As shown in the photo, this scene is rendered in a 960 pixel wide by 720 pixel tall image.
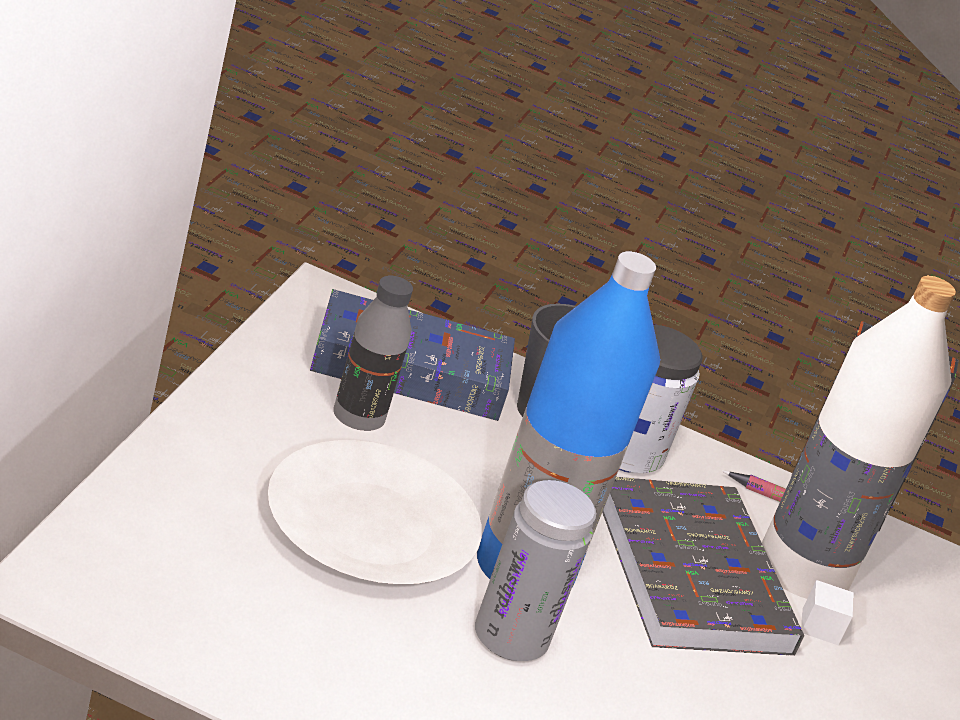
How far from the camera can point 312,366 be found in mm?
1743

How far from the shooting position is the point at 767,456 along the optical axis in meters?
3.585

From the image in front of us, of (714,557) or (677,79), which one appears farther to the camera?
(677,79)

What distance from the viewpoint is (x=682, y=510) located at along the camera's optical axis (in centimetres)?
167.9

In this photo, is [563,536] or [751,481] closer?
[563,536]

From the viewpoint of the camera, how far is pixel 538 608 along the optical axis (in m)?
1.456

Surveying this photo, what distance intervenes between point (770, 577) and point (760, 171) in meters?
3.090

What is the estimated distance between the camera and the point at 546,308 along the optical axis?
5.776 ft

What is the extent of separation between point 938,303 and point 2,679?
1060 millimetres

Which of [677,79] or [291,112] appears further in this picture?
[677,79]

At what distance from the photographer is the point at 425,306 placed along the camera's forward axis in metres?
3.700

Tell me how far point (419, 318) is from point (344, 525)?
0.970ft

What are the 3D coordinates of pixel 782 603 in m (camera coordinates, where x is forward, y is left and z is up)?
(1.606, -0.260, -0.209)

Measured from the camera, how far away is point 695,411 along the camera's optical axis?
3.647 m

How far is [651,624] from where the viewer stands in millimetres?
1561

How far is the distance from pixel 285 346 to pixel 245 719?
488 millimetres

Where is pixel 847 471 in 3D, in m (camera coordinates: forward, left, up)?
(1.588, -0.312, -0.095)
